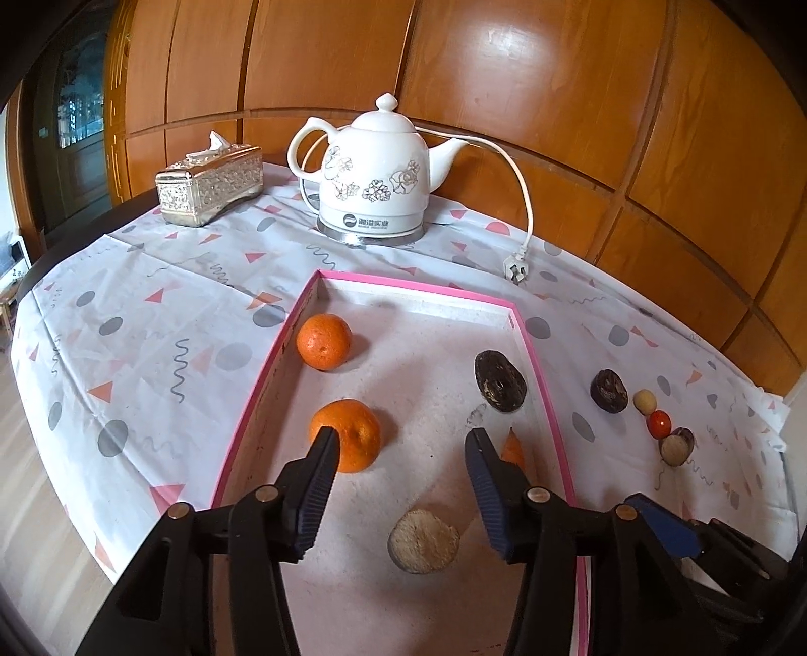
<question>Suppose a toss meant for the white kettle hit the red tomato seen at (659, 424) instead. Did it go wide to the left or right of the target, as seen by the camera?</question>
<answer>right</answer>
<question>Suppose the red tomato seen at (659, 424) stays put and the white kettle is blown toward it. Would the white kettle drift to the right in the photo?</question>
<answer>yes</answer>
<question>Measuring x from the photo's centre, increasing to the left, is the dark round fruit seen at (609, 392)'s horizontal error negative or positive?</question>
<answer>negative</answer>
<question>Suppose the dark round fruit seen at (609, 392) and a cup placed at the exact middle of the image trade positions. Which way does the cup travel, left or right?</question>
<answer>right</answer>
<question>Cropping away the upper part of the picture bit by bit, which of the dark round fruit seen at (609, 392) or the white kettle is the last to remain?</question>
<answer>the dark round fruit</answer>
